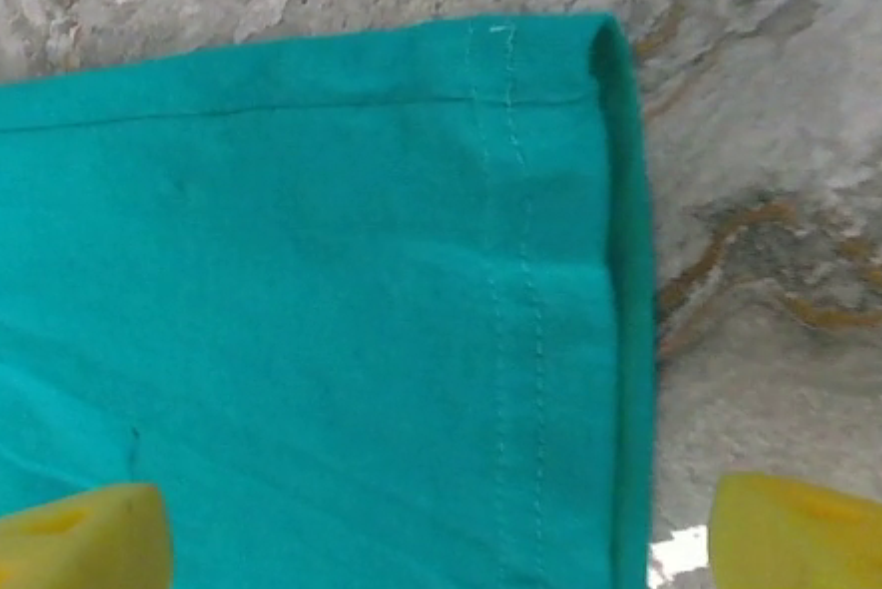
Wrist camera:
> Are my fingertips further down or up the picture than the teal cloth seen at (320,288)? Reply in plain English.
The fingertips are further down in the picture.
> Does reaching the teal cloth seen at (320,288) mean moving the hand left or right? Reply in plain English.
The teal cloth seen at (320,288) lies to the gripper's left.
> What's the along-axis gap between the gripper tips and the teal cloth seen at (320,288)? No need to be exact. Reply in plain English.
The forward offset of the teal cloth seen at (320,288) from the gripper's fingertips along the gripper's pointing direction is 4 centimetres.
